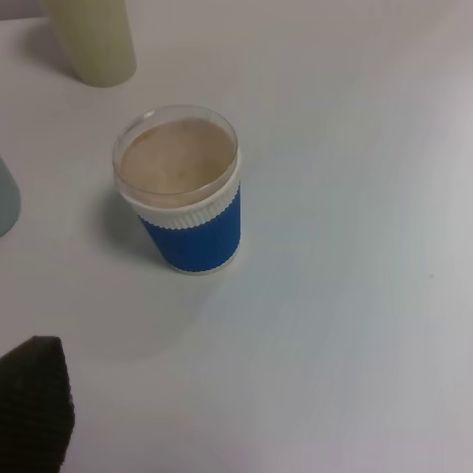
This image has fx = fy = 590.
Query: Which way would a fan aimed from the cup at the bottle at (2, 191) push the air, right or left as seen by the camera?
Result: Left.
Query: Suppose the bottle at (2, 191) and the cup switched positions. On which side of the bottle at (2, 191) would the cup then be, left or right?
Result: Left.
